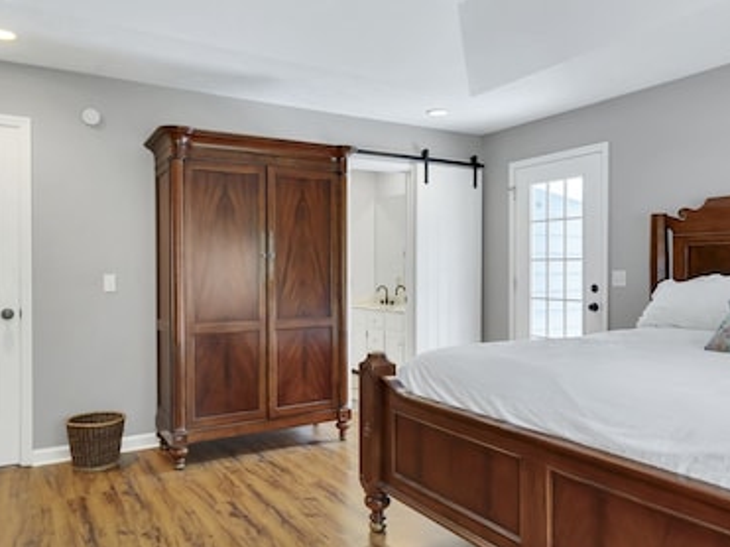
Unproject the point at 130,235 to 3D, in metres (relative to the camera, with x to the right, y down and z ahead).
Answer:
(-1.48, -0.24, 4.12)

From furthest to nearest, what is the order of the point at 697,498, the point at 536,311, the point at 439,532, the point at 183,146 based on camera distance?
the point at 536,311
the point at 183,146
the point at 439,532
the point at 697,498

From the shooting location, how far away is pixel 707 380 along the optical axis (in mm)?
1781

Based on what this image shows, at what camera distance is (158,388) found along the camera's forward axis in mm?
4178

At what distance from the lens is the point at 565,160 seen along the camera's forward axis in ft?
15.6

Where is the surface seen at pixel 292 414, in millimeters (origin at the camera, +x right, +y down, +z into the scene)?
(-465, 914, 4119)

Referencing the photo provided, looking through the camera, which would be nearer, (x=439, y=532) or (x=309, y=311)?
(x=439, y=532)

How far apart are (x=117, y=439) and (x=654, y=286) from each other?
3392mm

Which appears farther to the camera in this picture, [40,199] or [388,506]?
[40,199]

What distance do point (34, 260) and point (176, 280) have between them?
2.82 ft

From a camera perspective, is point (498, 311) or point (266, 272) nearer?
point (266, 272)

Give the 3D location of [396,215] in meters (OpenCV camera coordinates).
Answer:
(0.35, -0.63, 7.00)

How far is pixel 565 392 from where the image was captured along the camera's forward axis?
1913mm

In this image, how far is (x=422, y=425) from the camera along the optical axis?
2542 mm

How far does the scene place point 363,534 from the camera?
275 centimetres

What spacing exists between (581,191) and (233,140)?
249 centimetres

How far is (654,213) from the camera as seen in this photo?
161 inches

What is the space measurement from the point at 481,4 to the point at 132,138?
7.49ft

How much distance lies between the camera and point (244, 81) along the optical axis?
4.12 metres

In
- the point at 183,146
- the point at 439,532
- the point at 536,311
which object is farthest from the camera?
the point at 536,311

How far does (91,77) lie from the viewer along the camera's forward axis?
4.02 meters

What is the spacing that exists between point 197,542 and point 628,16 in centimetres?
314

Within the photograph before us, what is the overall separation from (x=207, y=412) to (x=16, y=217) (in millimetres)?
1584
